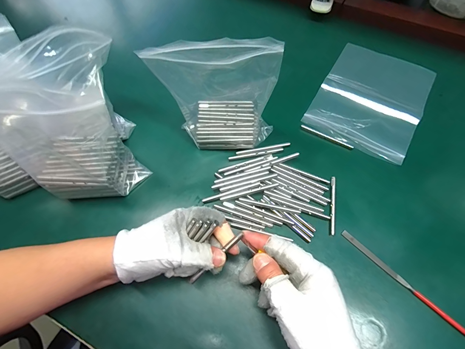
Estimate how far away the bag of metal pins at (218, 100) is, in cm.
31.9
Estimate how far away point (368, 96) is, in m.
0.40
